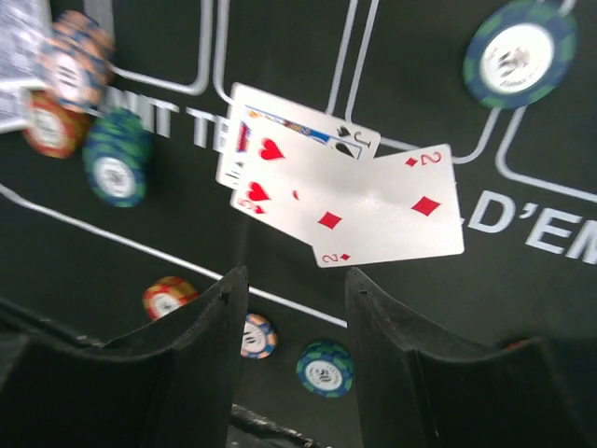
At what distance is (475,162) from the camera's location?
0.18m

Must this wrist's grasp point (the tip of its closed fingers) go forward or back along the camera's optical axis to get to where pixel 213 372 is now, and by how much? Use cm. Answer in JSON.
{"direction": "back", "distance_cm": 6.0}

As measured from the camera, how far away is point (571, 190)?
175 mm

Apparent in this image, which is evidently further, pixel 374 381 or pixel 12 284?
pixel 12 284

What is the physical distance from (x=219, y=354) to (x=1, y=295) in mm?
413

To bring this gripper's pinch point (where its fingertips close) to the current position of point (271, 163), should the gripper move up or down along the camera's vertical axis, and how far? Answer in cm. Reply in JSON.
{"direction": "up", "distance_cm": 5.8}

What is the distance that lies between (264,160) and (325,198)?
43 mm

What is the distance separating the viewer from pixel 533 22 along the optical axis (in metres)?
0.15

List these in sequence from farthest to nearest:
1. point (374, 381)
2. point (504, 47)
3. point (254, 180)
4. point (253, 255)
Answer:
point (253, 255), point (254, 180), point (504, 47), point (374, 381)

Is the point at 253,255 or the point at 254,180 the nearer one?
the point at 254,180

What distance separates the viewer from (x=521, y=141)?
0.17 m

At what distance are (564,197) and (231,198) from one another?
0.607 feet

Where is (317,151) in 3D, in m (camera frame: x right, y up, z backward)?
(0.011, 0.043, -0.208)

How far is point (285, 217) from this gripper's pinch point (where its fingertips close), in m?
0.09

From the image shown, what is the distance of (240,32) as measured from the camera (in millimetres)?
196

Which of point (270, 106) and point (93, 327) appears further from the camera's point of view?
point (93, 327)

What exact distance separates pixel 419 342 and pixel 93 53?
0.24m

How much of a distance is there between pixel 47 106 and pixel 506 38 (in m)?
0.27

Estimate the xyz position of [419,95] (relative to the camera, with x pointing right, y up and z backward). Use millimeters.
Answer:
(60, 65, -180)

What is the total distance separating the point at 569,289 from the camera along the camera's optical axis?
0.19 m

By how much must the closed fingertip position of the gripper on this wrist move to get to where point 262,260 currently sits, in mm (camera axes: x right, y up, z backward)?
(-23, -3, -102)

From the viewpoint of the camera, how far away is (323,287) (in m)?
0.24

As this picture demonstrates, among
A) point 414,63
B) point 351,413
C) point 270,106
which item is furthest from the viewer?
point 351,413

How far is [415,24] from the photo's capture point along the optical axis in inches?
6.66

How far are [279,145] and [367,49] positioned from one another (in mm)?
69

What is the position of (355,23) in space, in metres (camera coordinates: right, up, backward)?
(0.028, 0.099, -0.177)

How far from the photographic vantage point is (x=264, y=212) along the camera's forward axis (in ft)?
0.77
